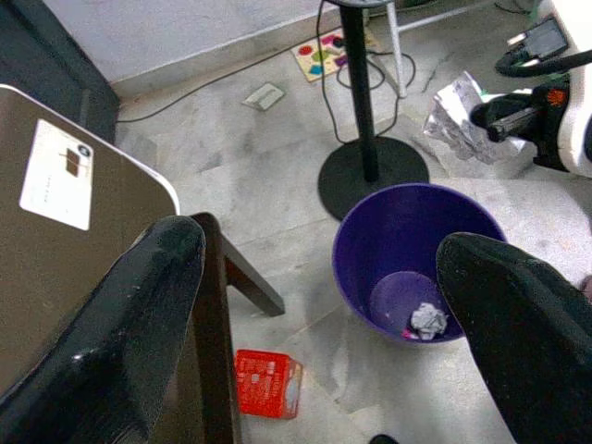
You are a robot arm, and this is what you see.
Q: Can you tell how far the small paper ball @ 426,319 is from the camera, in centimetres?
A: 79.2 cm
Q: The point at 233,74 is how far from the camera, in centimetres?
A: 133.6 cm
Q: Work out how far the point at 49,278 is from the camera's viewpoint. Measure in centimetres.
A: 25.9 cm
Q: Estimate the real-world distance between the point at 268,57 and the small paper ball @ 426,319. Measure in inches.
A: 40.5 in
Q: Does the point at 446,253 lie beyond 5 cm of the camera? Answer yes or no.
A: Yes
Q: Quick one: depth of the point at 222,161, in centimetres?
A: 116.2 cm
